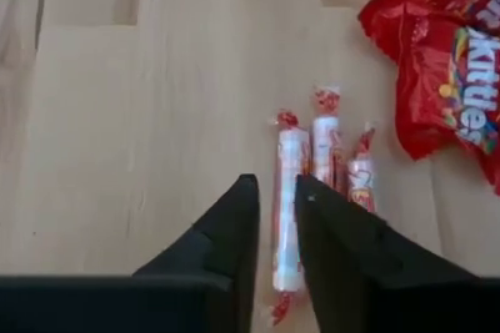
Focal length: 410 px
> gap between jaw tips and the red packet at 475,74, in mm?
112
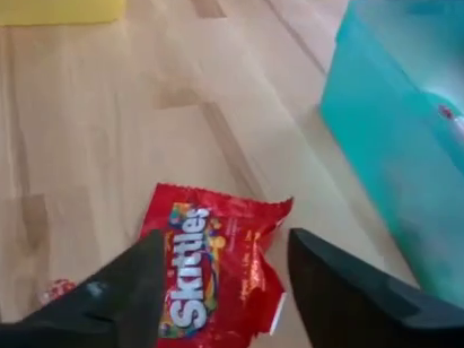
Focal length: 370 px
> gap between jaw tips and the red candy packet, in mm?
48
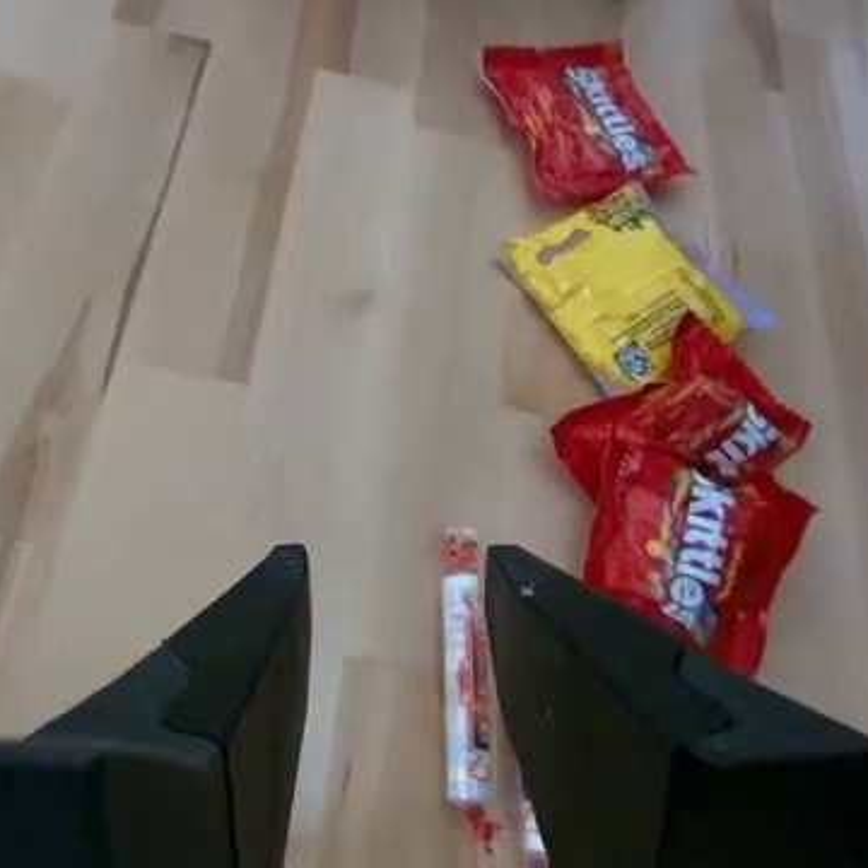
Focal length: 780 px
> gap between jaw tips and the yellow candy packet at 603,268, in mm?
214
